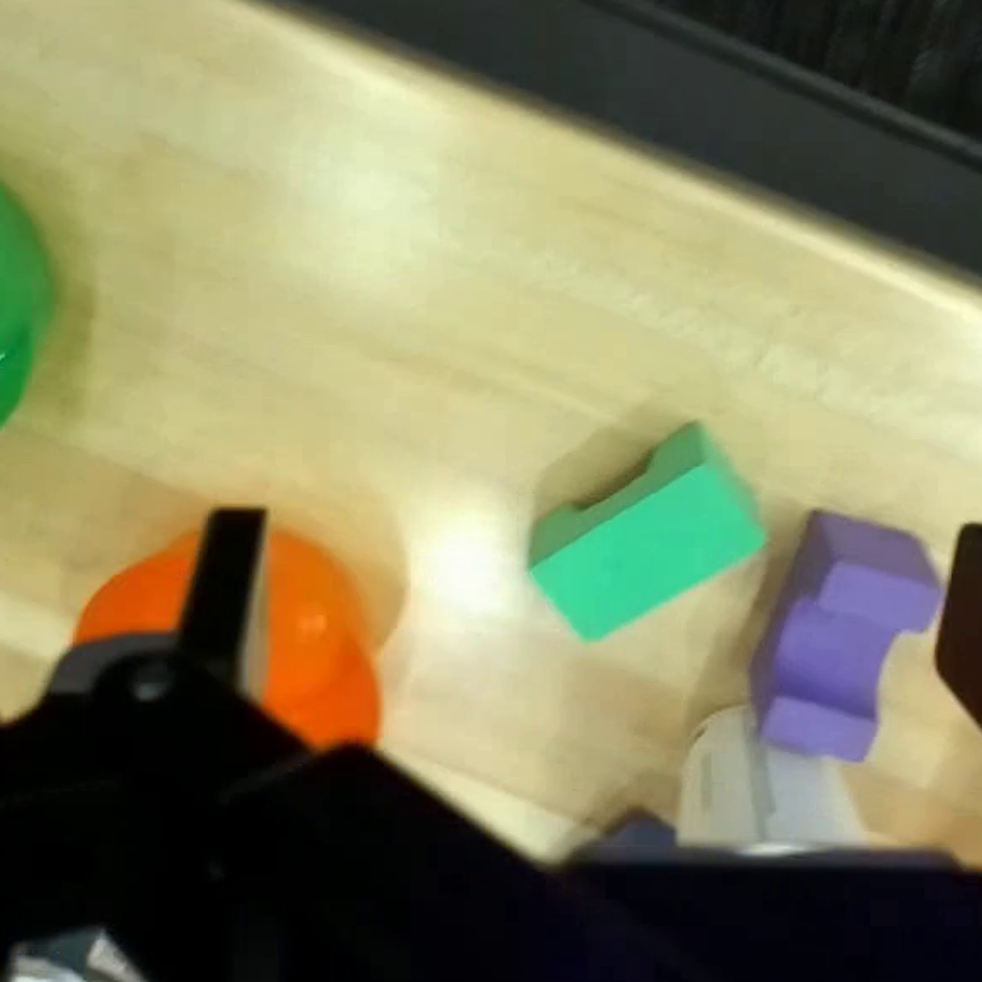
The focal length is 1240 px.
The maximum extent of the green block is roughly 7.7 cm.
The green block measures 4.1 cm across.
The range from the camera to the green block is 42.2 cm.
